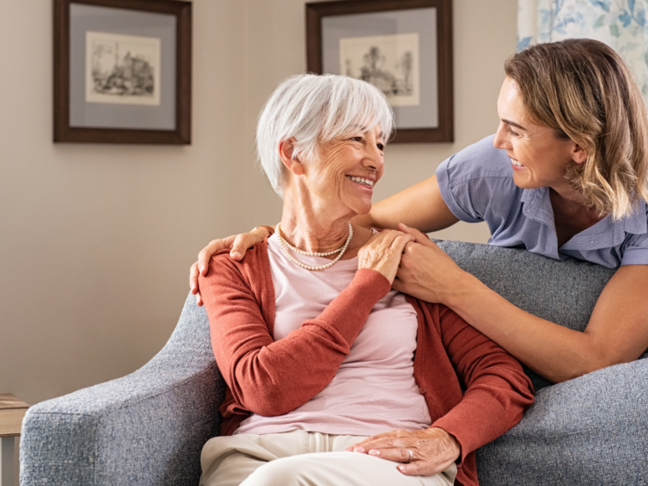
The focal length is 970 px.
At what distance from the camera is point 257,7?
3.35 m

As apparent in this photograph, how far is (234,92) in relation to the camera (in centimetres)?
334

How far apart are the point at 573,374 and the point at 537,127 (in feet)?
1.50

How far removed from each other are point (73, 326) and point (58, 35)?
0.87 m

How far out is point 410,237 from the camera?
1.86m

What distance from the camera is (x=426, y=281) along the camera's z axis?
179 cm

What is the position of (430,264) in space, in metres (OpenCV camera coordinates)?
(0.20, 0.04, 1.80)

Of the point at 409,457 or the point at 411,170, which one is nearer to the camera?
the point at 409,457

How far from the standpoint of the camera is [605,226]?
1.83 m

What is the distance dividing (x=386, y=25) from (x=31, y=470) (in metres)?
1.99

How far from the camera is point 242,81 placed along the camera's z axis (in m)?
3.37

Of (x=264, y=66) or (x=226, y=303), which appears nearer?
(x=226, y=303)

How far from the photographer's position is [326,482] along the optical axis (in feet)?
4.70

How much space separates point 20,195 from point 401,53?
4.07 ft

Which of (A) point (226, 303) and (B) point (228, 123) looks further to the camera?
(B) point (228, 123)

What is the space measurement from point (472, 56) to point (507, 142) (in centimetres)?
123

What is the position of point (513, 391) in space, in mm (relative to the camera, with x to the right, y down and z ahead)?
(334, 262, 1705)

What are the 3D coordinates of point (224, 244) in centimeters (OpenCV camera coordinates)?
(-19, 0, 189)

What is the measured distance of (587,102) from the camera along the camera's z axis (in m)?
1.76

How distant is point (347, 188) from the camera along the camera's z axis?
1810 millimetres

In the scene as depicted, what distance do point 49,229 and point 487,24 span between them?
1.46 meters
